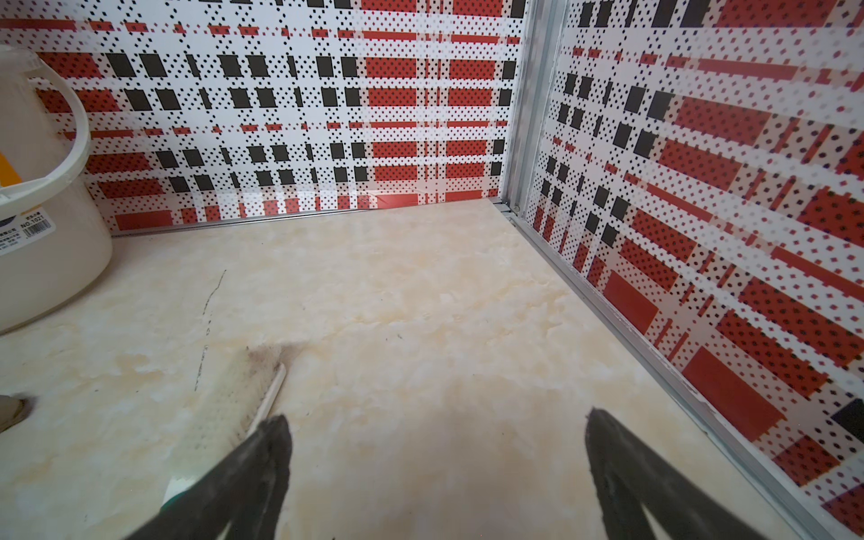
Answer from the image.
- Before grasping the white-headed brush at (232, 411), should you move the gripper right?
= no
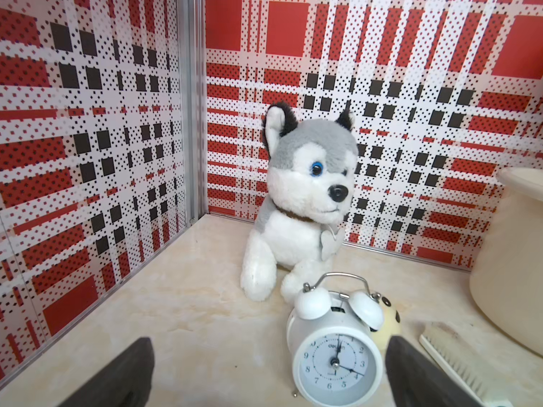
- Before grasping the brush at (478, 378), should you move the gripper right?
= yes
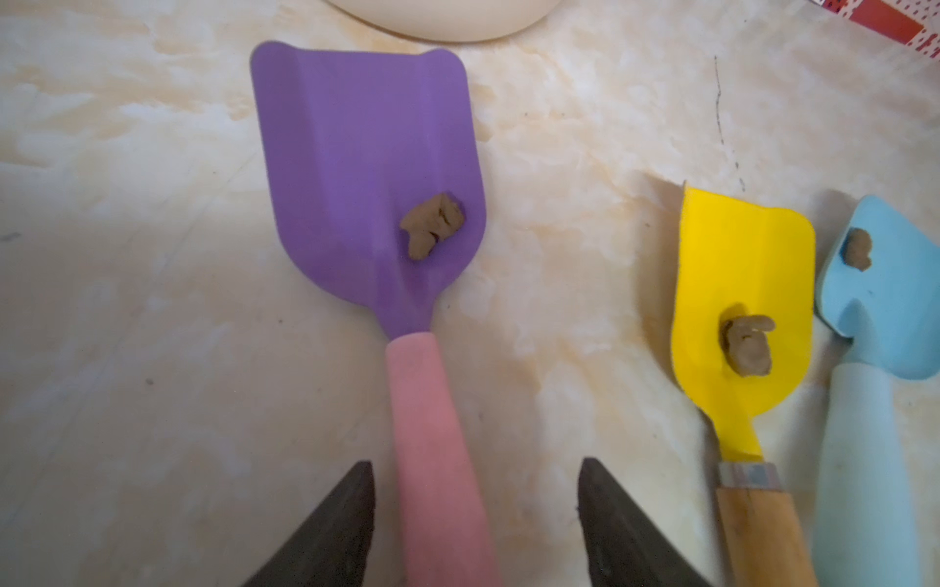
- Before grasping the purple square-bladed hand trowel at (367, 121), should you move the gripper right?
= no
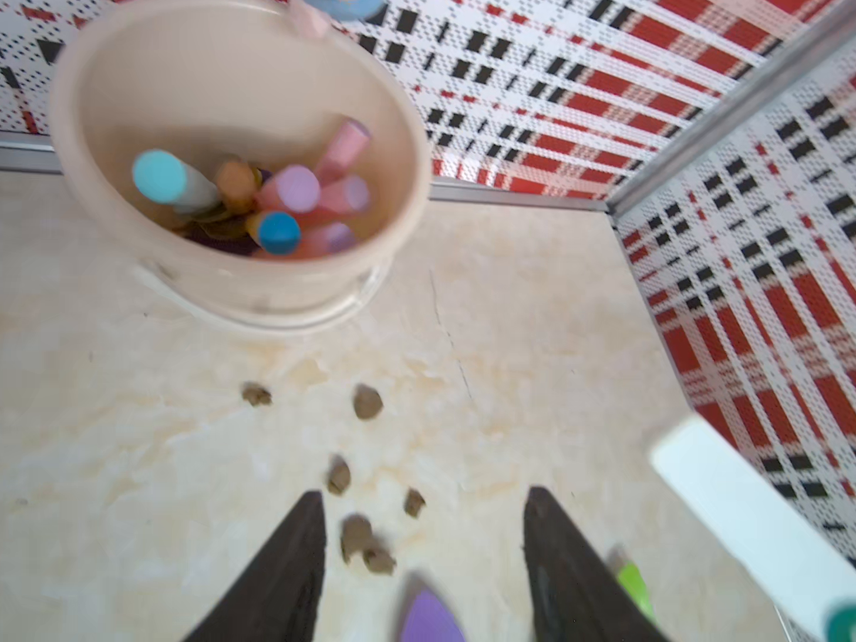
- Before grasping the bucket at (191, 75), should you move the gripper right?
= no
